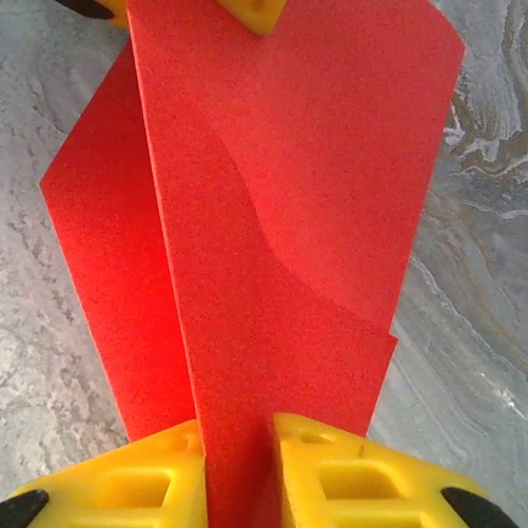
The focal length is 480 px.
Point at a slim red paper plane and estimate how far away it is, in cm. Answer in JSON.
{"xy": [237, 223], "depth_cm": 10.3}
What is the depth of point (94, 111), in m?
0.131
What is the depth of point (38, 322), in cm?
11.4
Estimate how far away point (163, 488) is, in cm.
7.1
